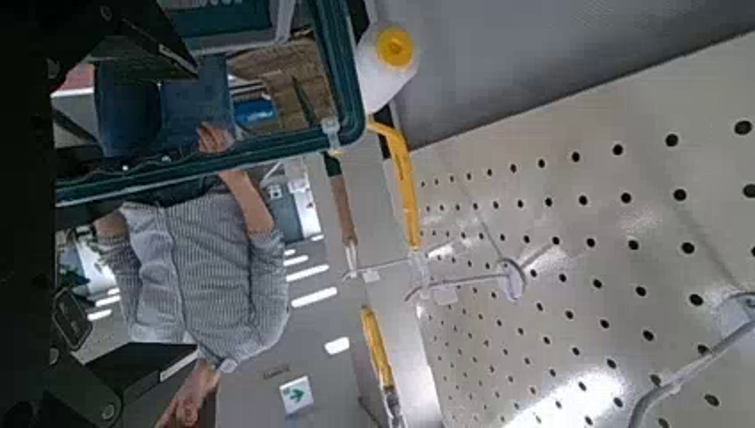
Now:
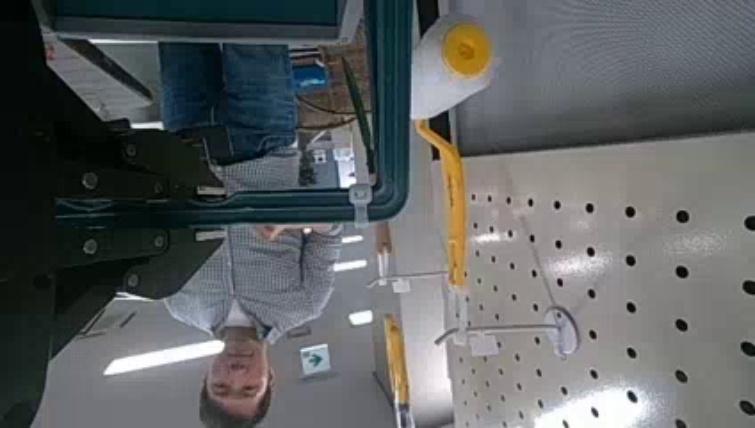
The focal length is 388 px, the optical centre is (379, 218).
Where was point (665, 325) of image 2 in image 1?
[581, 246]
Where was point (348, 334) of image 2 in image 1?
[326, 364]
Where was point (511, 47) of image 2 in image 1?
[436, 52]
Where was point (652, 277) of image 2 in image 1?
[566, 211]
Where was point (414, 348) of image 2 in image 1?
[394, 364]
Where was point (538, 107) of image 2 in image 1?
[465, 98]
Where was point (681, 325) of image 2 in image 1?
[590, 242]
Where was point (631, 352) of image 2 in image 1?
[562, 277]
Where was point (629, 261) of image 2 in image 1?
[548, 203]
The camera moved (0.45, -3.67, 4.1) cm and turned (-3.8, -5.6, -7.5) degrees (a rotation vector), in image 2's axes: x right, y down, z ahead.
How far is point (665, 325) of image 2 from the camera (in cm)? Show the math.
Match in image 1: (581, 246)
Lens distortion: small
Without the rotation = (581, 246) rotated by (3.8, 5.6, 7.5) degrees = (627, 251)
Parallax in y = 251 - 325 = -74 px
Pixels from centre = 251 - 218 = 33 px
Depth = (focal length * move down - pixels from centre * move ahead) / parallax = (388 * (-3.67) - 33 * 4.1) / (-74) = (-1423.96 - 135.3) / (-74) = -1559.26 / (-74) = 21.1 cm
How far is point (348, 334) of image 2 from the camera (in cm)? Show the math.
Match in image 1: (326, 364)
Lens distortion: small
Without the rotation = (326, 364) rotated by (3.8, 5.6, 7.5) degrees = (349, 329)
Parallax in y = 329 - 334 = -5 px, too small to triangulate
Estimated depth ≈ 317.6 cm
